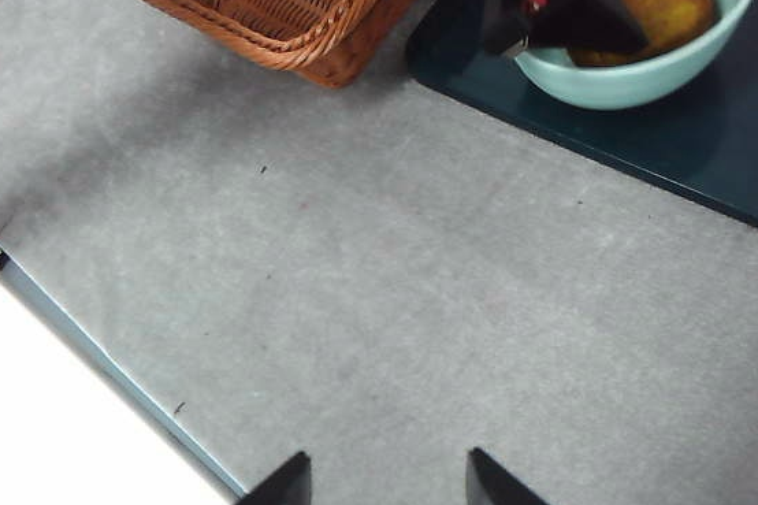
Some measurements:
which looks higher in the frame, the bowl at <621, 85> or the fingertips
the bowl at <621, 85>
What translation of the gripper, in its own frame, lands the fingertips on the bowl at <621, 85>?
107 mm right, then 71 mm up, then 197 mm forward
